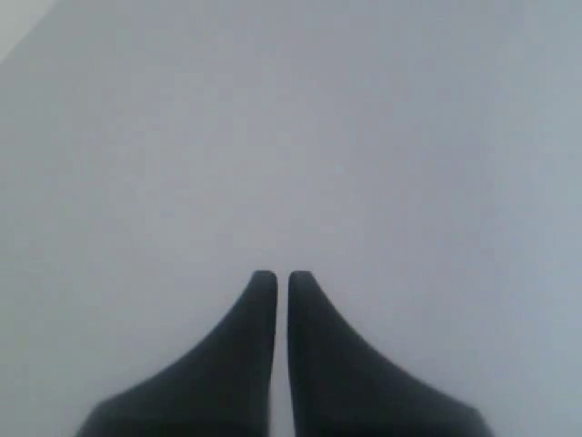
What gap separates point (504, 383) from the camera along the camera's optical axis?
261 millimetres

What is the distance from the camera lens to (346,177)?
1.012ft

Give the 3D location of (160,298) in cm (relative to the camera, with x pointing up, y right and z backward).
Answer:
(-7.1, -9.1, -31.7)

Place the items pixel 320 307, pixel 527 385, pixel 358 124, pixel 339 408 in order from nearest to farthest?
pixel 339 408
pixel 320 307
pixel 527 385
pixel 358 124

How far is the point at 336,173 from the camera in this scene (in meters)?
0.311

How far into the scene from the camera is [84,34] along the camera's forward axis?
1.260ft

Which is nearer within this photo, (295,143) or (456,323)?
(456,323)

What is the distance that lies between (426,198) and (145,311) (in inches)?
8.23

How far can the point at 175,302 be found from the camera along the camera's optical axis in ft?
1.032

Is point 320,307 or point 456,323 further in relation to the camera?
point 456,323

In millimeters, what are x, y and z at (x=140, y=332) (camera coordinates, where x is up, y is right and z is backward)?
(-94, -104, -314)

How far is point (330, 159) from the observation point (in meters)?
0.314

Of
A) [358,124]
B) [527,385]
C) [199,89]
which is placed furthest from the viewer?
[199,89]

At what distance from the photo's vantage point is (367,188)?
0.994 ft

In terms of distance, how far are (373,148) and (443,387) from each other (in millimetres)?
155

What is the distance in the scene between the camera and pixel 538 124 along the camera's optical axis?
0.289m

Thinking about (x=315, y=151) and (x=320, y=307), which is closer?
(x=320, y=307)

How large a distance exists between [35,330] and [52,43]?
0.778 ft

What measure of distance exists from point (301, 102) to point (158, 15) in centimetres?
14.9

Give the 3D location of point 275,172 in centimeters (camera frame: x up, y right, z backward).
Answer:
(1.8, -1.0, -32.1)

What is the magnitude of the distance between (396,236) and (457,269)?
0.042m

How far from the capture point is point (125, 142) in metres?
0.352

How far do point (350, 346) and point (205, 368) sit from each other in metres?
0.024
